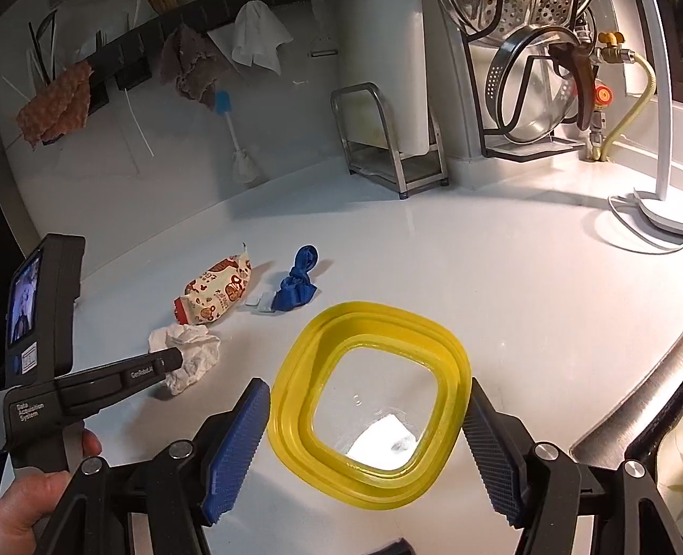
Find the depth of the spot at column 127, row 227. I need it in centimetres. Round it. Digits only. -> 54
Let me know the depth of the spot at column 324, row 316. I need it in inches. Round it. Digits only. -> 5
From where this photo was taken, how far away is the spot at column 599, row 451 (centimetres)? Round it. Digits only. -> 11
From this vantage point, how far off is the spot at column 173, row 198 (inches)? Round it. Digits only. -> 22
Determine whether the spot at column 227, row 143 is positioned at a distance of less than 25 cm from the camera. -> no
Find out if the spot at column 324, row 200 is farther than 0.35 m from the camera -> yes
